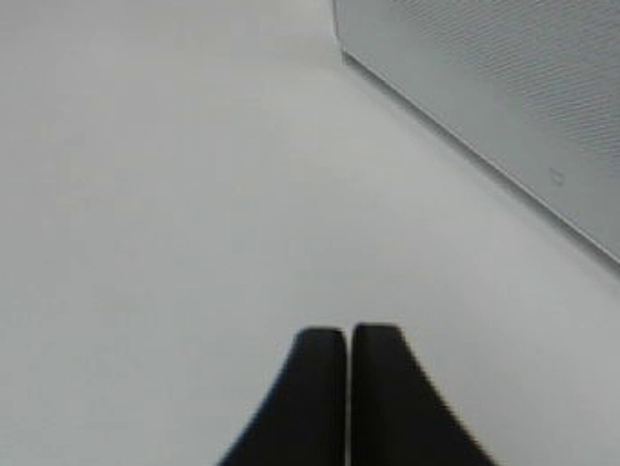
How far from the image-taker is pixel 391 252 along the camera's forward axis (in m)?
0.433

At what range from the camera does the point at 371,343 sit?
0.381ft

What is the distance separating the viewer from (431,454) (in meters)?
0.086

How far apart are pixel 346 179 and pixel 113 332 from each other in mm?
138

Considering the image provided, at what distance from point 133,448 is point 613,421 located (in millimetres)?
197

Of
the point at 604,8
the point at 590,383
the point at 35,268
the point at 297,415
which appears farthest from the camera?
the point at 35,268

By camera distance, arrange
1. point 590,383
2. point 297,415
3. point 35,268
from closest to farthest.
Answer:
1. point 297,415
2. point 590,383
3. point 35,268

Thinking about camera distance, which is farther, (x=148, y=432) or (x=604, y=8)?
(x=148, y=432)

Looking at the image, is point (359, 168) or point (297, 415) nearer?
point (297, 415)

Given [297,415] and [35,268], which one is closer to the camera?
[297,415]

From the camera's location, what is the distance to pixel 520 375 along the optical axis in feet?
1.266

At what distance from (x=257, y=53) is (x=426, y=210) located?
161mm

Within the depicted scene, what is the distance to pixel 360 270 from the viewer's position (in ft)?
1.408

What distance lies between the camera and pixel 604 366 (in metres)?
0.384

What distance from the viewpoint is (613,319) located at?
39.8cm

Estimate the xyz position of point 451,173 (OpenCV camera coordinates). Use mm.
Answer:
(73, -30, 460)

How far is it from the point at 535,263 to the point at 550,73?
9.4cm

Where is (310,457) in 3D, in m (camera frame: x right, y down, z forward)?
(0.000, 0.021, 0.086)

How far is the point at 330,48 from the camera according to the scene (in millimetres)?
535

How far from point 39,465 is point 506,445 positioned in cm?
19.1

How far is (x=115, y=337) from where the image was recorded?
1.377ft

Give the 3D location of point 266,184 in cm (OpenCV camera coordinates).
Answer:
(-2.3, -2.5, 46.9)

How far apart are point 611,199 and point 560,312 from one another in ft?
0.183
